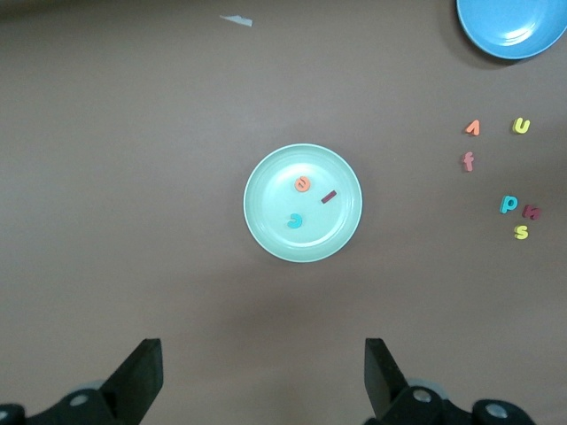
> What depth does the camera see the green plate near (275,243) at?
Approximately 58.8 cm.
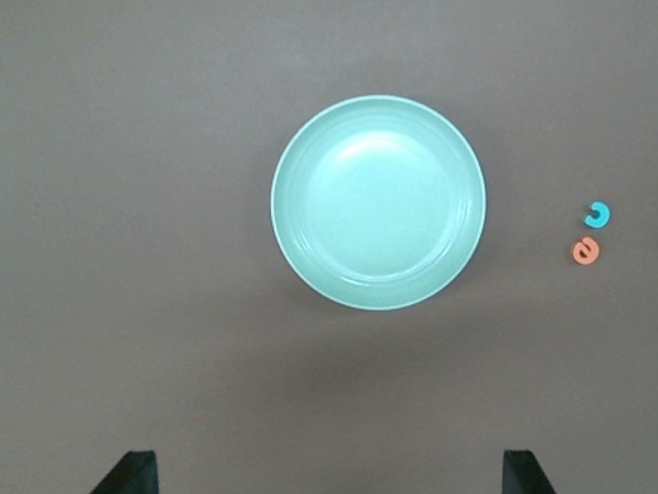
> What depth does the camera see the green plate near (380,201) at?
Approximately 55.3 cm.
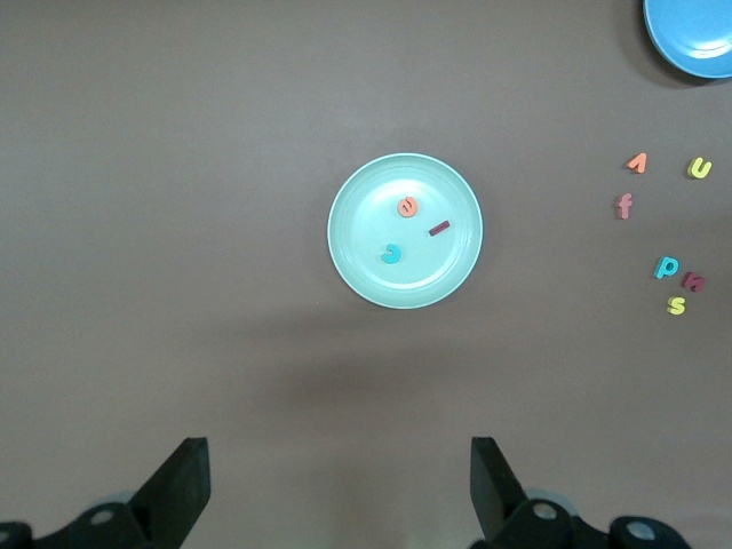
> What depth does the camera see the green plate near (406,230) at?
Approximately 58.3 cm.
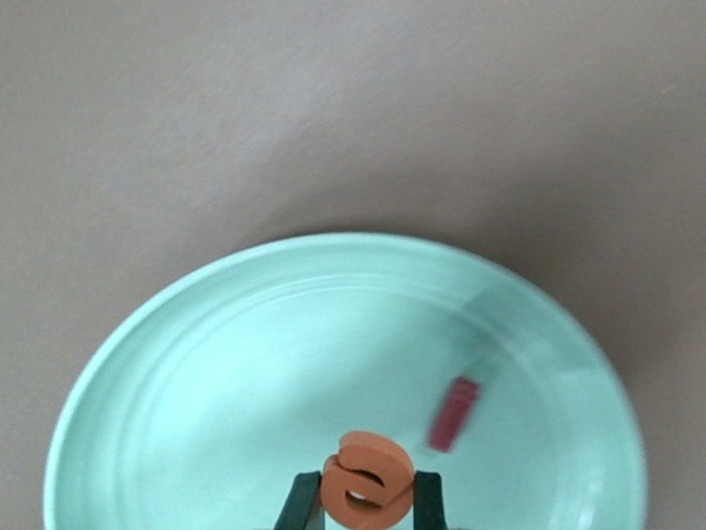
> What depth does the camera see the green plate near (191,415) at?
Approximately 20.0 cm.
